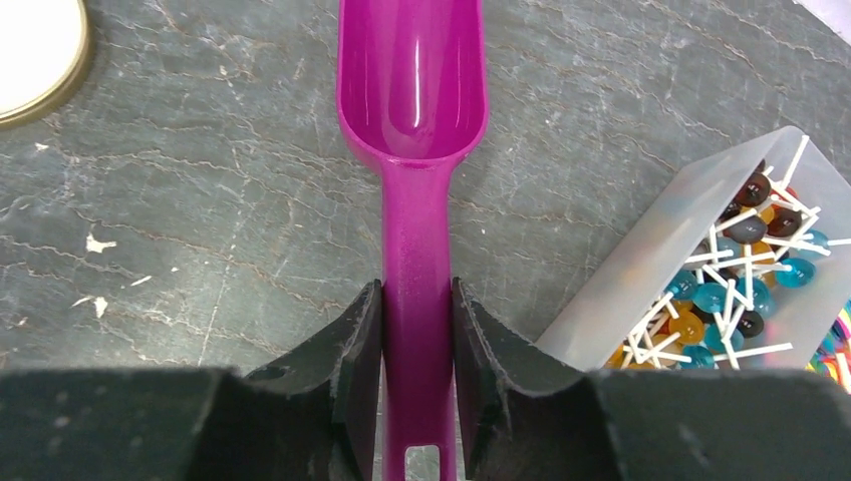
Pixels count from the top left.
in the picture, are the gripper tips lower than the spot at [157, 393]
no
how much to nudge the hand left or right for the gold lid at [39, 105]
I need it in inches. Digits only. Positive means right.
-6
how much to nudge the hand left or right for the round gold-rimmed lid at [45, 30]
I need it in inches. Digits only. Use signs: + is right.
-6
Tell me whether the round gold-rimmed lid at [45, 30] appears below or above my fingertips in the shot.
above
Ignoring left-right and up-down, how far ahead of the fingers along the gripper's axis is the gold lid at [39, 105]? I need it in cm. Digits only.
7
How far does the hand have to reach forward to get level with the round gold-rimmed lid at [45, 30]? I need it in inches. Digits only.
4
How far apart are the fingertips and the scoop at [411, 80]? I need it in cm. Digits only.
8
